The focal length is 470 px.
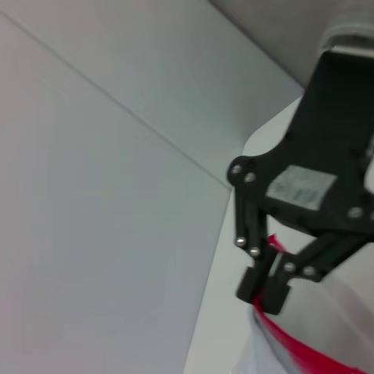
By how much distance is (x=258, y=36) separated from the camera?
1050mm

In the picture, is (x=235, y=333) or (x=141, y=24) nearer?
(x=235, y=333)

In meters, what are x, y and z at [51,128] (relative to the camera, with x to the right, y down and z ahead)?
(-0.168, -0.073, 0.590)

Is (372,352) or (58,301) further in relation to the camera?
(58,301)

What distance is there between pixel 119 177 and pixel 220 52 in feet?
1.47

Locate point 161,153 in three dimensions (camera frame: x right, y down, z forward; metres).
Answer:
(-0.038, -0.051, 0.710)

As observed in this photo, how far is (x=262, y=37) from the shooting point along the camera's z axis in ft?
3.46

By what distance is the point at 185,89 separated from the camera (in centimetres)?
82.2

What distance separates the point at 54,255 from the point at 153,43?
443 millimetres

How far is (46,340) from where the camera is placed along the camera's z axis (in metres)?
0.47

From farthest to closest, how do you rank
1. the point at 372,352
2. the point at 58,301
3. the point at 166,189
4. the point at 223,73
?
the point at 223,73, the point at 166,189, the point at 58,301, the point at 372,352

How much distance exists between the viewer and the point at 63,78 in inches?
25.17

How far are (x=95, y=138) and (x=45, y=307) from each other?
241 mm

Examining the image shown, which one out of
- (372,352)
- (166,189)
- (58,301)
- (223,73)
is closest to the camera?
(372,352)

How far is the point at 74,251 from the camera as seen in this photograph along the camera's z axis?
535mm

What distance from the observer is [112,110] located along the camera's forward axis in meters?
0.68

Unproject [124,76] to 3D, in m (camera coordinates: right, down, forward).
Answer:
(-0.095, -0.170, 0.726)

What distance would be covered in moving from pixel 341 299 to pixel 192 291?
25.4 centimetres

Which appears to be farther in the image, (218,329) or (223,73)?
(223,73)

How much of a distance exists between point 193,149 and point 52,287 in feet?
1.14

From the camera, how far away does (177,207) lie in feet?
2.23

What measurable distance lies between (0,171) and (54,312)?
0.537 feet

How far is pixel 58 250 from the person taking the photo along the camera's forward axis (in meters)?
0.52
